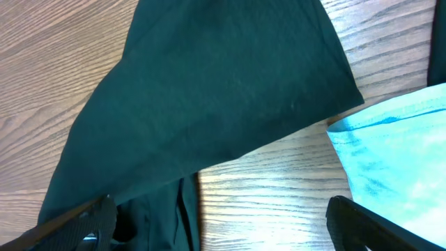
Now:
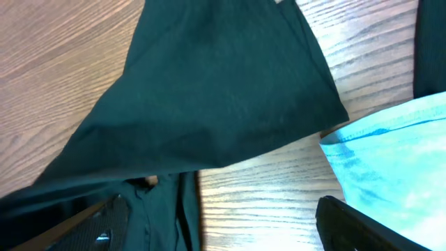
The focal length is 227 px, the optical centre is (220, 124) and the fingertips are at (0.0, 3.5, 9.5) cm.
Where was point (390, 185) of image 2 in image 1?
[396, 175]
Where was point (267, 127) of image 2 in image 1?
[277, 114]
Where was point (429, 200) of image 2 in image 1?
[435, 191]
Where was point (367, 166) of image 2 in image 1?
[374, 155]
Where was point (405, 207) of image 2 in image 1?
[411, 197]
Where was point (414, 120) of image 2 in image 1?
[427, 109]
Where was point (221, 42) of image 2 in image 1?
[228, 23]
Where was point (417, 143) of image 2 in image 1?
[427, 133]
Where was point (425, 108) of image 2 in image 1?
[439, 96]
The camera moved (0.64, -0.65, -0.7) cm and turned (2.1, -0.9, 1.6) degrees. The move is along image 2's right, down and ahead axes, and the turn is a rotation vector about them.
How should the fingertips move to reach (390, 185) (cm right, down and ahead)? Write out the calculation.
Same point in image 1: (396, 175)
Lens distortion: small
Without the rotation = (396, 175) rotated by (-2.1, 0.9, -1.6) degrees = (405, 179)
Shift in x = 405 - 390 = 15 px
Pixels from centre = 405 - 220 = 185 px
Depth = (focal length * move right - pixels from centre * move ahead) / shift = (227 * 0.64 - 185 * (-0.7)) / 15 = (145.28 - (-129.5)) / 15 = 274.78 / 15 = 18.3 cm
Right of the camera ~ 13.9 cm
Down from the camera ~ 5.0 cm
Offset = (right, down, depth) - fingertips = (13.9, 5.0, 18.3) - (0.0, 3.5, 9.5) = (13.9, 1.5, 8.8) cm
Between the fingers? no
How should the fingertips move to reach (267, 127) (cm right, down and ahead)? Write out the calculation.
Same point in image 1: (277, 114)
Lens distortion: small, but the parallax is too slight for a reliable depth
Depth ~ 21.3 cm
Right of the camera = (x - centre x) * depth / focal length = (267 - 220) * 21.3 / 227 = 4.4 cm
Down from the camera = (y - centre y) * depth / focal length = (127 - 124) * 21.3 / 227 = 0.3 cm
Offset = (right, down, depth) - fingertips = (4.4, 0.3, 21.3) - (0.0, 3.5, 9.5) = (4.4, -3.2, 11.8) cm
Between the fingers? no
